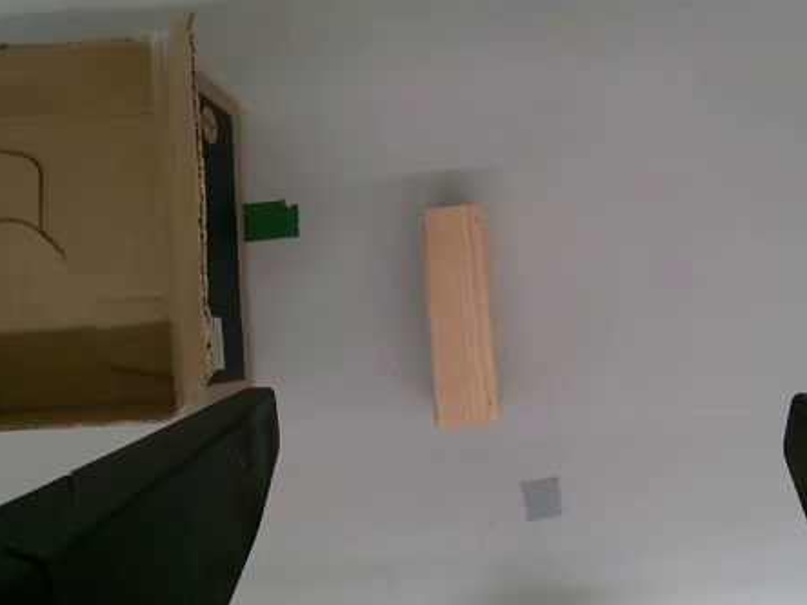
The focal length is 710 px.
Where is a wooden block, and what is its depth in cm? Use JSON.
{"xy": [466, 396], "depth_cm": 39.7}
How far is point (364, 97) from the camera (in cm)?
47.6
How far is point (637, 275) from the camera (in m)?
0.462
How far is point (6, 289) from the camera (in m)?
0.462
